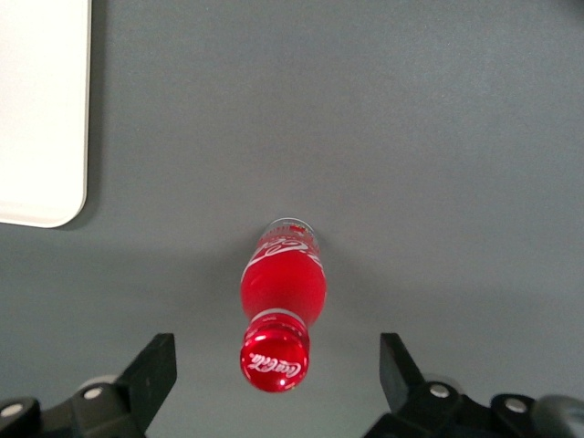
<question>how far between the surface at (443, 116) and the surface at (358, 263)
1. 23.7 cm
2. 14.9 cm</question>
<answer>2</answer>
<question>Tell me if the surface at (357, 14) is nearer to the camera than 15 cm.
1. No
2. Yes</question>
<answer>1</answer>
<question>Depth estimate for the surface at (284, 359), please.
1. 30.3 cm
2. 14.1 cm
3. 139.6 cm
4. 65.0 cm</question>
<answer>2</answer>
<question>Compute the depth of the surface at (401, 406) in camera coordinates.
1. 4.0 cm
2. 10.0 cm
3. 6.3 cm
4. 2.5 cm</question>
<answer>2</answer>
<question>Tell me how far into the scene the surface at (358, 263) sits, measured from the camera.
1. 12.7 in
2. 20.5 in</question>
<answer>1</answer>
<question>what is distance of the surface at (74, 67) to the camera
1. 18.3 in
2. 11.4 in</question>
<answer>2</answer>
